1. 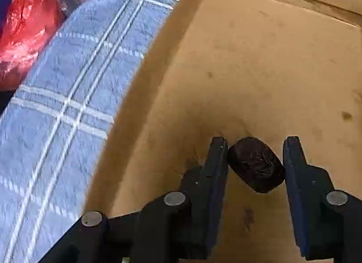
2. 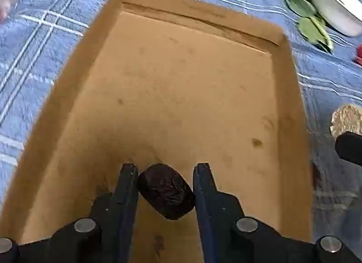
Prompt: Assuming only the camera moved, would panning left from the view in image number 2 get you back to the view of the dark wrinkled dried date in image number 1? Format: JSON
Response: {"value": "yes"}

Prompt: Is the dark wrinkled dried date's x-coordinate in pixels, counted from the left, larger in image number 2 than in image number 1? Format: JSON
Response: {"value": "no"}

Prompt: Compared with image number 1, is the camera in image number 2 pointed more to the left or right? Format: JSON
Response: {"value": "right"}

